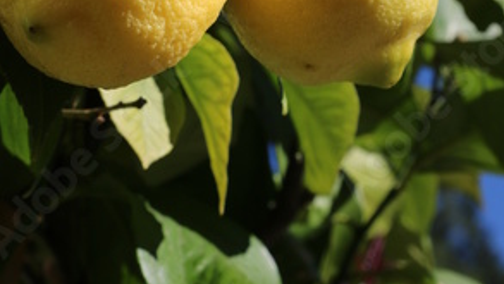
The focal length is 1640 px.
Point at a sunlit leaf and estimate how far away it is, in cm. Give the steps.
Pixel: (212, 100)
Endpoints: (205, 35), (222, 210)
Apparent size = √((222 − 205)² + (210 − 35)²) = 176 px
Actual size ≈ 5.4 cm
Depth = focal length × actual size / apparent size = 1640 × 5.4 / 176 = 50.3 cm
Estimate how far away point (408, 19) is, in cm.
43.7
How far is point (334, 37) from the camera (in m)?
0.429
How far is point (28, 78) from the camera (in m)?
0.447
